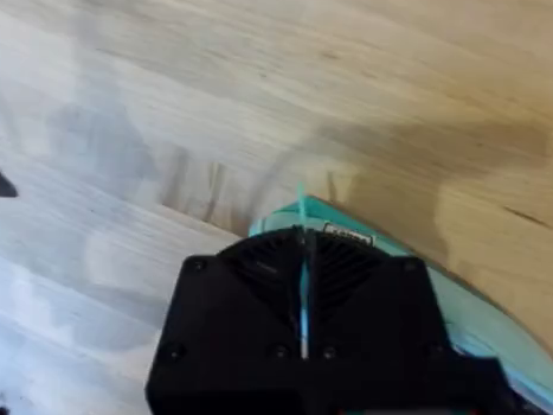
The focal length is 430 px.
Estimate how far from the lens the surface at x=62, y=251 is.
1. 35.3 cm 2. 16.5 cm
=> 1.
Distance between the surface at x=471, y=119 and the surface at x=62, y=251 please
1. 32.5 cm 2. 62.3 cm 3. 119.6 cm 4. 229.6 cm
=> 1.
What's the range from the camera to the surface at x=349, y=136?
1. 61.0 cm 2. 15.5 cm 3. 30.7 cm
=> 3.
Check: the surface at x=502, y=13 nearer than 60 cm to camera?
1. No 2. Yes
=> 2.
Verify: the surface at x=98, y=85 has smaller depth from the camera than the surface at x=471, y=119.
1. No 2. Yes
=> 1.
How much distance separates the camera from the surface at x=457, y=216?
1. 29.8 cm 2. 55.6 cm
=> 1.
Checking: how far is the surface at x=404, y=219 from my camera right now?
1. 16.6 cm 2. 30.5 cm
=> 2.
